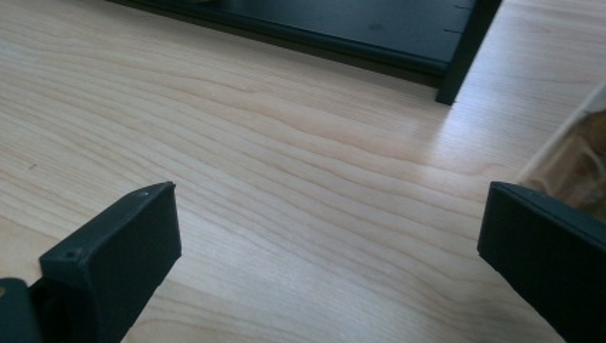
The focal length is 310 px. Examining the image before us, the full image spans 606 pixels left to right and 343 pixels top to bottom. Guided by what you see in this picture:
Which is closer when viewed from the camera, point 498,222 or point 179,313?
point 498,222

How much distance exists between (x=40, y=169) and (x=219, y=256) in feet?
0.34

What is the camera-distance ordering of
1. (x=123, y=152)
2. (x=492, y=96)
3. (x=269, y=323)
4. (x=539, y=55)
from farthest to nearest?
(x=539, y=55), (x=492, y=96), (x=123, y=152), (x=269, y=323)

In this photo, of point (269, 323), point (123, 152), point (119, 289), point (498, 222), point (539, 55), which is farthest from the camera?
point (539, 55)

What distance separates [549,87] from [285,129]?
0.16 meters

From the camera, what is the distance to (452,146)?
0.512 ft

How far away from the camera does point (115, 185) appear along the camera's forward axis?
0.465ft

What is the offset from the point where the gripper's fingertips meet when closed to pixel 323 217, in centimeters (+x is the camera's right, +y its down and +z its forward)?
(0.0, 1.3, 1.8)

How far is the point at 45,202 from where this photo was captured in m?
0.14

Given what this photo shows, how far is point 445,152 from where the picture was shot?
15.4cm

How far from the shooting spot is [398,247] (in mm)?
122

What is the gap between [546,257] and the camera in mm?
70

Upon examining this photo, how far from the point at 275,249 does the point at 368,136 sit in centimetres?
7.7

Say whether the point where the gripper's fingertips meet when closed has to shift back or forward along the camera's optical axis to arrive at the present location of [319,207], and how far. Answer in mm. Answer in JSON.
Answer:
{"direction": "forward", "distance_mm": 21}

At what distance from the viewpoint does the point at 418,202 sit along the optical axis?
13.5 centimetres

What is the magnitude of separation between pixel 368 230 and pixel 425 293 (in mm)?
31

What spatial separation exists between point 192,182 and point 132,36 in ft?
0.50

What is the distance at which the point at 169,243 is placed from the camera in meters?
0.08

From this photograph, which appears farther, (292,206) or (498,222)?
(292,206)

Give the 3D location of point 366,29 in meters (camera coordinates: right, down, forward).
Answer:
(0.043, -0.096, 0.209)

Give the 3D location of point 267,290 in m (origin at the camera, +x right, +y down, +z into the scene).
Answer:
(-0.012, 0.043, 0.112)

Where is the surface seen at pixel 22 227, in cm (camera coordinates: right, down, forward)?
(-11.6, 2.4, 12.8)

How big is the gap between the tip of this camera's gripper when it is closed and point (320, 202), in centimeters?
2.4

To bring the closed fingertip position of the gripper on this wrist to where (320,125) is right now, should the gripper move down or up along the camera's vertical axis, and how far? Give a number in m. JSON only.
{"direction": "up", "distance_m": 0.031}

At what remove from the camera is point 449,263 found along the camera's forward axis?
11.8cm

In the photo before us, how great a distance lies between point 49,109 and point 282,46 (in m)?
0.15

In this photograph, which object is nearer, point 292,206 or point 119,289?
point 119,289
